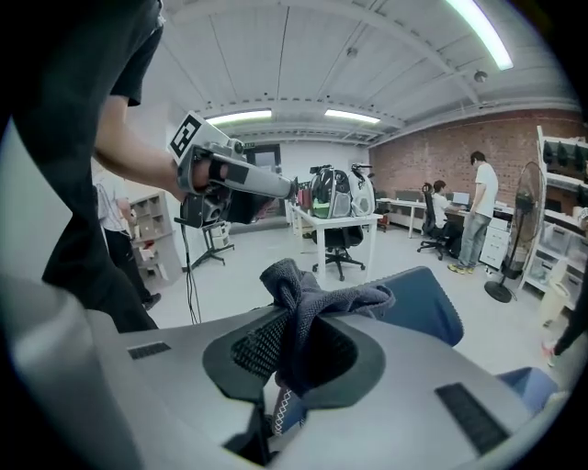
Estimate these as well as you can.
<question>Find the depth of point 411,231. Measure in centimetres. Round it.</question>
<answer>~259 cm</answer>
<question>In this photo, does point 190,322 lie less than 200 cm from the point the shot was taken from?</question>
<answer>yes</answer>
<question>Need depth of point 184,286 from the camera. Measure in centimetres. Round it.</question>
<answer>~159 cm</answer>
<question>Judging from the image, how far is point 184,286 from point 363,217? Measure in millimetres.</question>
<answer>~2378 mm</answer>
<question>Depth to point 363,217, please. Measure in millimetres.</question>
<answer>~1122 mm</answer>
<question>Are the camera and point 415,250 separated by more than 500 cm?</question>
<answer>no</answer>
